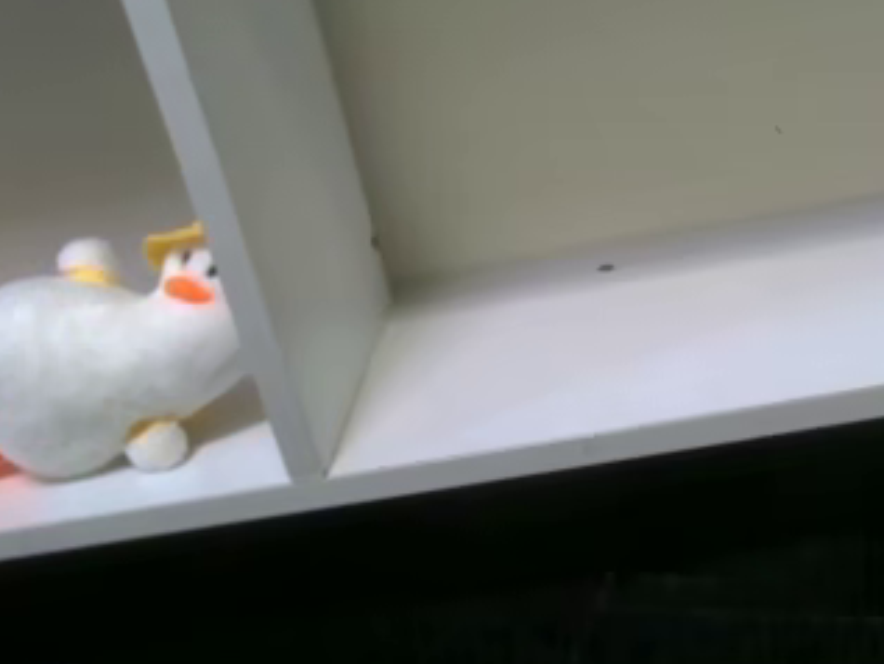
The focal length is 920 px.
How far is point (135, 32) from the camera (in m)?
0.248
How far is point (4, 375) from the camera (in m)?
0.321
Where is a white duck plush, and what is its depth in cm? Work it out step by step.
Pixel: (93, 364)
Edge pixels: (25, 280), (57, 478)
Span in the image = sqrt((57 - 25)^2 + (478 - 280)^2) = 201 px
Physical span: about 7.4 cm
Distance = focal length * physical span / span in the image = 920 * 7.4 / 201 = 33.9 cm
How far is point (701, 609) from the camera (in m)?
0.351
